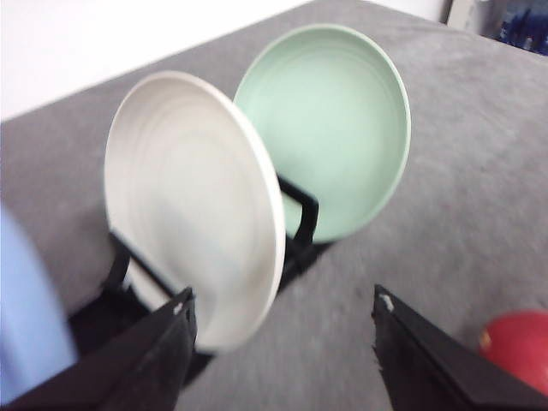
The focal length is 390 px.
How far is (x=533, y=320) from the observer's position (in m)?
0.27

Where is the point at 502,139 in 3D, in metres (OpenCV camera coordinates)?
(0.304, -0.092, 0.549)

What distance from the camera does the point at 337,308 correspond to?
36.2cm

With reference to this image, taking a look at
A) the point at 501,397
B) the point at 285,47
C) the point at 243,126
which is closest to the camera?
the point at 501,397

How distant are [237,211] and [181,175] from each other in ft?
0.22

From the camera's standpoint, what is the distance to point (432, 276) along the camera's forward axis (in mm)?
388

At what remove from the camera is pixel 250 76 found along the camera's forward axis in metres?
0.41

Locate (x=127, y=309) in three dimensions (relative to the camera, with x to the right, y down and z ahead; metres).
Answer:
(-0.138, 0.092, 0.342)

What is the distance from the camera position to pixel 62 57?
0.57 meters

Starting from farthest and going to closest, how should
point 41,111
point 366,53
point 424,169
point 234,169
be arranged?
1. point 41,111
2. point 424,169
3. point 366,53
4. point 234,169

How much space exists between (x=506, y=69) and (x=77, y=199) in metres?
0.72

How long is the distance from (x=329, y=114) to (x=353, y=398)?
0.26 meters

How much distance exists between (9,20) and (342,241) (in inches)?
19.84

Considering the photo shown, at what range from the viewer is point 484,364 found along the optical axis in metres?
0.08

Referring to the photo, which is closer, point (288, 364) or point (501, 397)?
point (501, 397)

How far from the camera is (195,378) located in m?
0.32

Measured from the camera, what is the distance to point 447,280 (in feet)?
1.26

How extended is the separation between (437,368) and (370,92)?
0.33 metres

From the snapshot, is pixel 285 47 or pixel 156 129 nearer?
pixel 156 129

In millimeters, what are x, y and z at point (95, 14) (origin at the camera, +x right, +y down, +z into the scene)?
(-276, -278, 569)

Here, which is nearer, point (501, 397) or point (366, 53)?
point (501, 397)

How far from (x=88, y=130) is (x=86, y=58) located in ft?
0.43

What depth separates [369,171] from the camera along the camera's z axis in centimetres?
36.9
